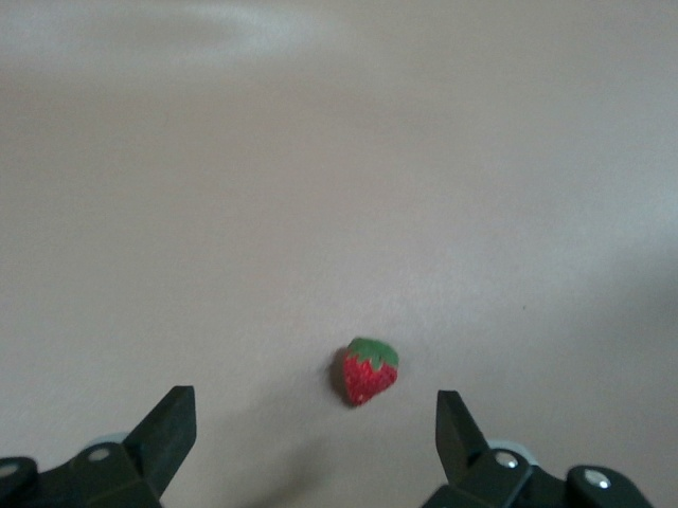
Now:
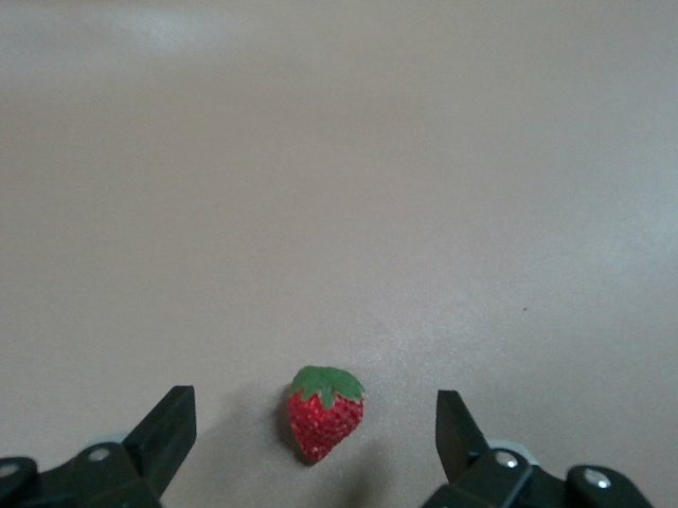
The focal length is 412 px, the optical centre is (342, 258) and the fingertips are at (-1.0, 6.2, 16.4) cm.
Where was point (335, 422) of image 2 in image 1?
[379, 381]
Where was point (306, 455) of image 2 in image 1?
[353, 400]
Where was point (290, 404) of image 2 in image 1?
[346, 365]
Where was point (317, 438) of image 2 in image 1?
[364, 390]
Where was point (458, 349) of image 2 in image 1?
[468, 334]
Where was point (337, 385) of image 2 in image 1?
[383, 355]
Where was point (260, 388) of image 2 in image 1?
[319, 349]
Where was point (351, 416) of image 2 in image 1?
[390, 377]
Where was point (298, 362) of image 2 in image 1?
[349, 332]
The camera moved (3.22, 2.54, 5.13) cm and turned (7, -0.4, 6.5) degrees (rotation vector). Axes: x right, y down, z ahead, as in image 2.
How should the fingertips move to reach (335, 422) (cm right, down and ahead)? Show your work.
Same point in image 1: (379, 381)
Lens distortion: small
Corrected for the turn = (379, 381) rotated by (-7, 0.4, -6.5) degrees = (401, 433)
Shift in x = 401 - 335 = 66 px
Pixels from centre = 401 - 342 = 59 px
Depth = (focal length · move right - pixels from centre · move ahead) / shift = (412 · 3.22 - 59 · 5.13) / 66 = (1326.64 - 302.67) / 66 = 1023.97 / 66 = 15.5 cm
Right of the camera = (x - centre x) · depth / focal length = (335 - 342) · 15.5 / 412 = -0.3 cm
Down from the camera = (y - centre y) · depth / focal length = (422 - 258) · 15.5 / 412 = 6.2 cm
From the fingertips = (right, down, depth) - fingertips = (-0.3, 6.2, 15.5) - (-1.0, 6.2, 16.4) = (0.7, 0.0, -0.9) cm
Is that point where the fingertips would close? yes
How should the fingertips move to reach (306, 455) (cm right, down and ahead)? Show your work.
Same point in image 1: (353, 400)
Lens distortion: small
Corrected for the turn = (353, 400) rotated by (-7, 0.4, -6.5) degrees = (376, 457)
Shift in x = 376 - 306 = 70 px
Pixels from centre = 376 - 342 = 34 px
Depth = (focal length · move right - pixels from centre · move ahead) / shift = (412 · 3.22 - 34 · 5.13) / 70 = (1326.64 - 174.42) / 70 = 1152.22 / 70 = 16.5 cm
Right of the camera = (x - centre x) · depth / focal length = (306 - 342) · 16.5 / 412 = -1.4 cm
Down from the camera = (y - centre y) · depth / focal length = (455 - 258) · 16.5 / 412 = 7.9 cm
From the fingertips = (right, down, depth) - fingertips = (-1.4, 7.9, 16.5) - (-1.0, 6.2, 16.4) = (-0.4, 1.7, 0.1) cm
Is that point where the fingertips would close? maybe
